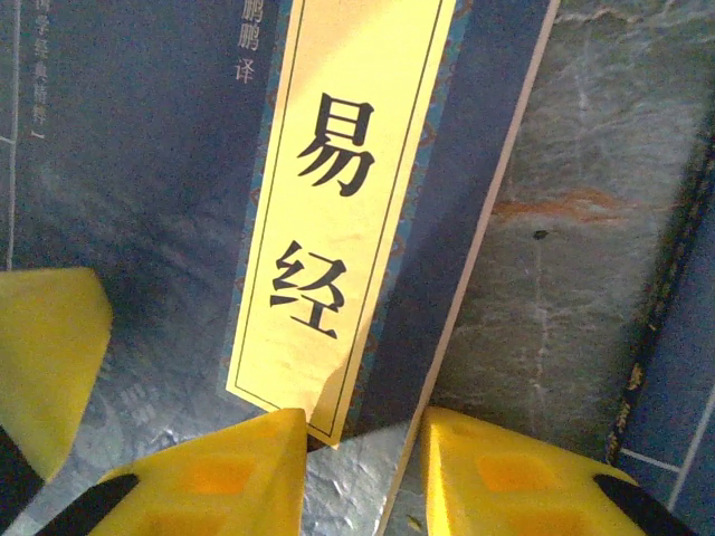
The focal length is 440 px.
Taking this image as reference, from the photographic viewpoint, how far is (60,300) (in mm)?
85

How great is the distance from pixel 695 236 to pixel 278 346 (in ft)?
0.259

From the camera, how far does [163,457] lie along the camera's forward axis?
6.9cm

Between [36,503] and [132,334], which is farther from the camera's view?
[36,503]

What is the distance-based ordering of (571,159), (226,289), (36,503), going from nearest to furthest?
(571,159) < (226,289) < (36,503)

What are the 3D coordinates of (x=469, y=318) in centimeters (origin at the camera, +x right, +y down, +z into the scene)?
(2.2, 1.1, 8.8)

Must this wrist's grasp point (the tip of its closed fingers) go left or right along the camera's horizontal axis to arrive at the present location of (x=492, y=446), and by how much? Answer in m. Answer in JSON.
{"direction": "right", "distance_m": 0.021}

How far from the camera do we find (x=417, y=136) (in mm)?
79

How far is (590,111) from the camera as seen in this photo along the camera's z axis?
7.4 centimetres

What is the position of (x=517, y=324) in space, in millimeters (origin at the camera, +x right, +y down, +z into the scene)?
(30, 12, 84)

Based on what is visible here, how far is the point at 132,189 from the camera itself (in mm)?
104

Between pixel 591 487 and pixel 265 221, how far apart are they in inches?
2.88

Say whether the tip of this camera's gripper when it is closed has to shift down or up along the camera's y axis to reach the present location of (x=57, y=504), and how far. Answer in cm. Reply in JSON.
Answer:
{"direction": "down", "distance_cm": 4.4}

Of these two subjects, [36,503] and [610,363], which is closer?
[610,363]

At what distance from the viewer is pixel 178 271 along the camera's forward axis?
10.3cm

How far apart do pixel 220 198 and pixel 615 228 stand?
0.078 metres

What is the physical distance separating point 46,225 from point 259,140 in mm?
72

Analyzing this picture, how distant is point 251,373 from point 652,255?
83 millimetres

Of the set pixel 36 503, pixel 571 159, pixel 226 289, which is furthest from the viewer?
pixel 36 503

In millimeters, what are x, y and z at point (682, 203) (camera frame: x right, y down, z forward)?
(53, -10, 72)

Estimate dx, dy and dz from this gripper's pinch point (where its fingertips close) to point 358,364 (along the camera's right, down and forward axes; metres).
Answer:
(-0.001, -0.014, -0.002)

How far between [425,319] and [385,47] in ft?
0.167

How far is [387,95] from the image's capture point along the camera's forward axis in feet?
0.261

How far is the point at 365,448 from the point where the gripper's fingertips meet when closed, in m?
0.004

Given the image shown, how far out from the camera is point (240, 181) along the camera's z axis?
9.3cm

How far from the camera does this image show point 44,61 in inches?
4.26

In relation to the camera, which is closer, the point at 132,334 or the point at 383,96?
the point at 383,96
